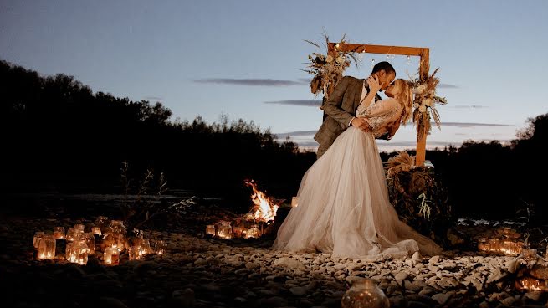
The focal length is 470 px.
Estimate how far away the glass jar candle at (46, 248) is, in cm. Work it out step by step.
Endpoints: (45, 234), (45, 260)
Physical size: about 28.3 cm
Apparent size = 260 - 234 = 26 px
Depth = focal length * physical size / apparent size = 470 * 28.3 / 26 = 511.6 cm
